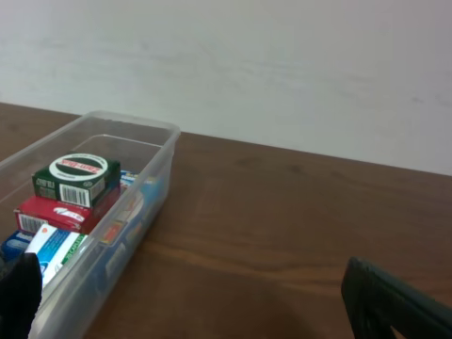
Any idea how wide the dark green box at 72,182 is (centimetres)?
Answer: roughly 6.9cm
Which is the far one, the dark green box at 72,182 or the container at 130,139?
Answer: The container is the farther one.
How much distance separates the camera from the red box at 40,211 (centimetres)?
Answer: 27.5cm or so.
